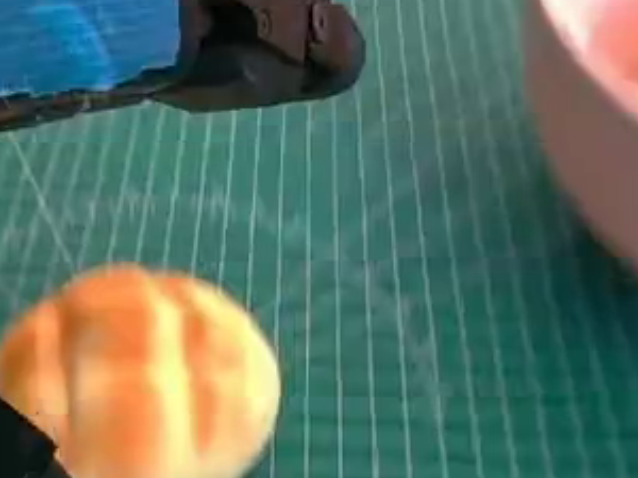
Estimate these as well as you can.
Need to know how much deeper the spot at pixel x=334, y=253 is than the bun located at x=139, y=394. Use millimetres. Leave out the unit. 85
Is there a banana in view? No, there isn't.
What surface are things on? A green mat with pale grid lines.
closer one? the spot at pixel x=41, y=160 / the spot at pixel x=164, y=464 spot at pixel x=164, y=464
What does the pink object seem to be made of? It looks like smooth plastic or ceramic.
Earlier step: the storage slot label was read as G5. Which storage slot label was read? The storage slot label was G5.
